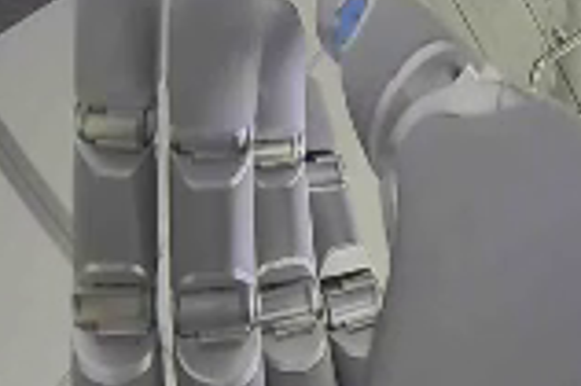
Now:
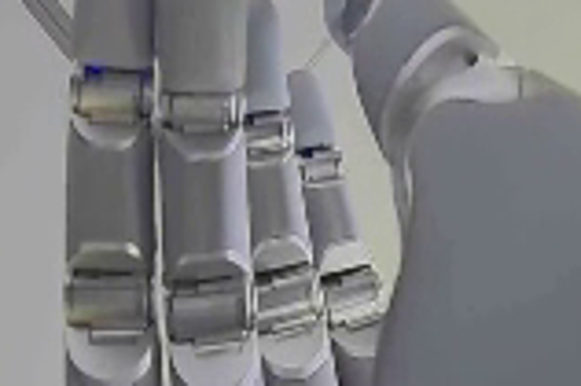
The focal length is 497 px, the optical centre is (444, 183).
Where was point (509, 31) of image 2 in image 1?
hidden
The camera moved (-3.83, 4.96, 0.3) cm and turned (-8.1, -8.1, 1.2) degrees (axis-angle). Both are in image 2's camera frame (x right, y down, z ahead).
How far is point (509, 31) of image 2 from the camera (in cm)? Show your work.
In image 1: hidden, so can't triangulate
Depth by eye: about 141.9 cm
